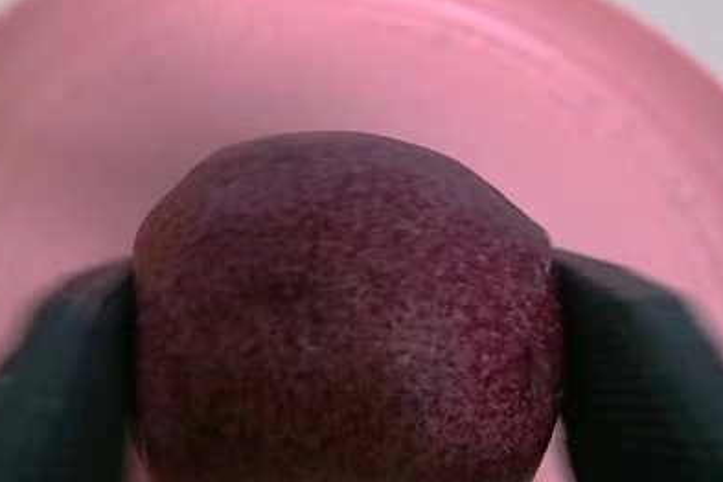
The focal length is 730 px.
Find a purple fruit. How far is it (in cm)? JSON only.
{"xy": [352, 337], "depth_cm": 7.7}
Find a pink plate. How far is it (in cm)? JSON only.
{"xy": [201, 37], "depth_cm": 18.6}
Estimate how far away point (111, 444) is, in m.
0.078
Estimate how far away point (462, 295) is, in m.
0.079
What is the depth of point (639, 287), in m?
0.080
